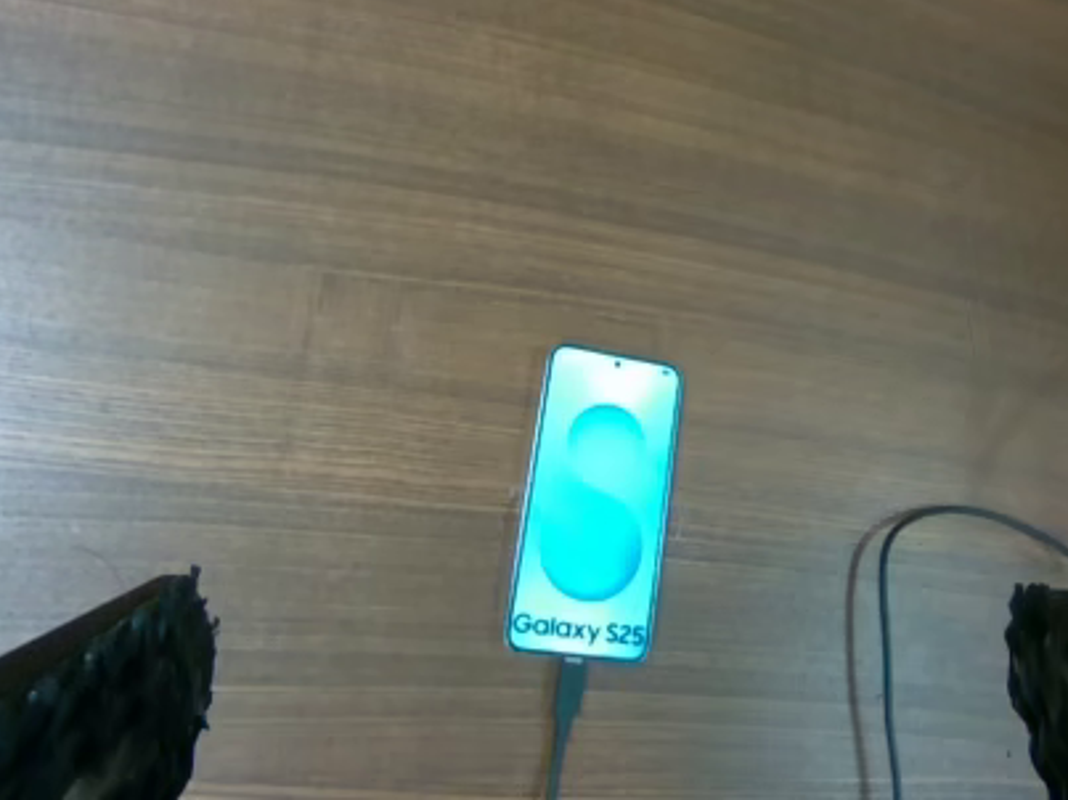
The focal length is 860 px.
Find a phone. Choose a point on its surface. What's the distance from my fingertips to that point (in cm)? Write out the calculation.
Where the fingertips would meet: at (618, 629), depth ≈ 9.5 cm
Phone: at (600, 480), depth ≈ 42.3 cm
Forward = object depth − fingertip depth = 42.3 − 9.5 = 32.8 cm
Right of the fingertips ≈ -1.2 cm
Down from the fingertips ≈ 4.3 cm
Distance = √(forward² + right² + down²) = √(32.8² + (-1.2)² + 4.3²) = 33.1 cm
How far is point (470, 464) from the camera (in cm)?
41.3
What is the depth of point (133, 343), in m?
0.377
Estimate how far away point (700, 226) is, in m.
0.477
